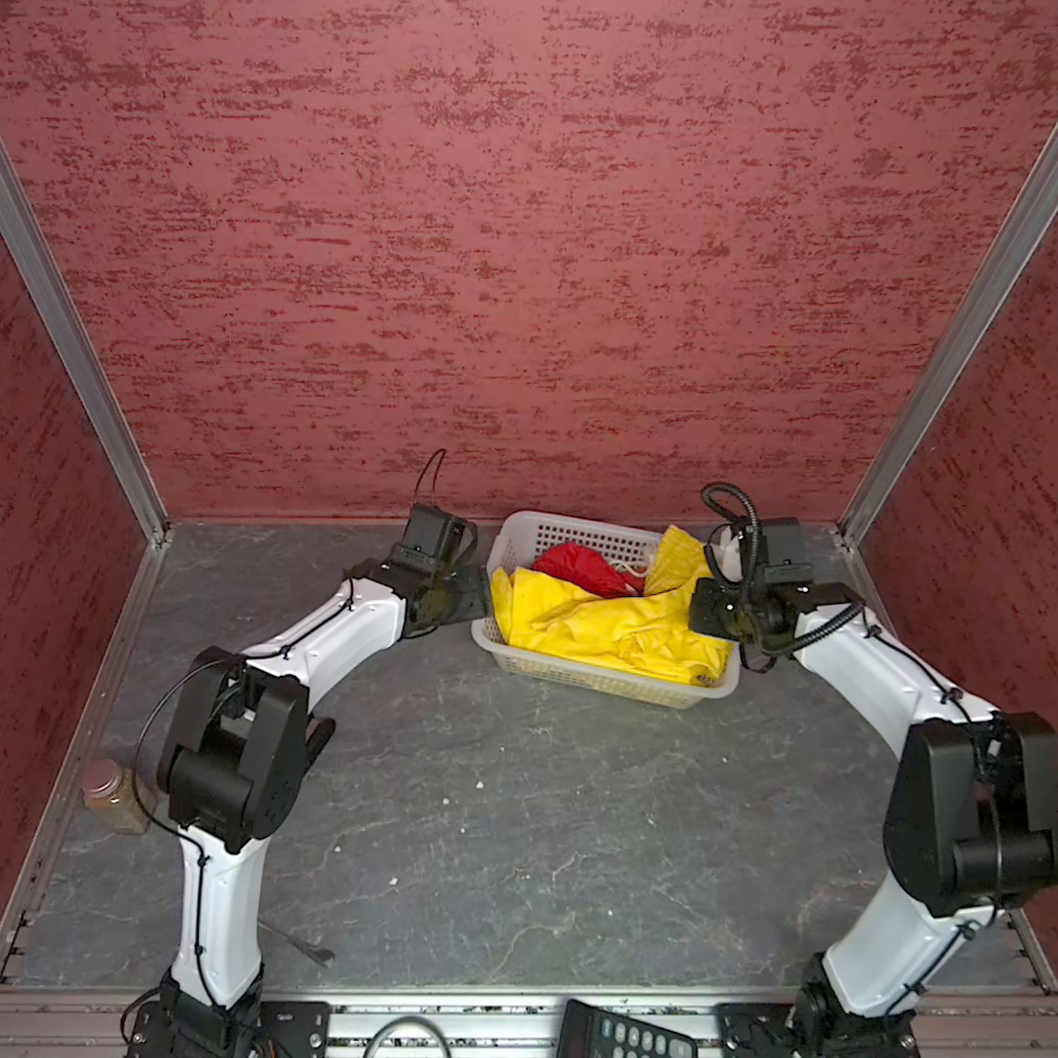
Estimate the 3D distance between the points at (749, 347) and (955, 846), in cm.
73.9
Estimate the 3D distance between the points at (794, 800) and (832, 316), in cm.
64.5
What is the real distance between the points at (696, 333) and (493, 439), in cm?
32.7
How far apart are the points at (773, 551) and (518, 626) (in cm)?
35.8
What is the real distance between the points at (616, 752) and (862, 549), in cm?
64.7
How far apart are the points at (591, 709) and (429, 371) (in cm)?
52.9
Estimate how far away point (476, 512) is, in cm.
125.8
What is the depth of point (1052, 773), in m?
0.490
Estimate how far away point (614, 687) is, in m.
0.987
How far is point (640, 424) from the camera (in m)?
1.121
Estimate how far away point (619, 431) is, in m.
1.122
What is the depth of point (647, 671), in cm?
93.7
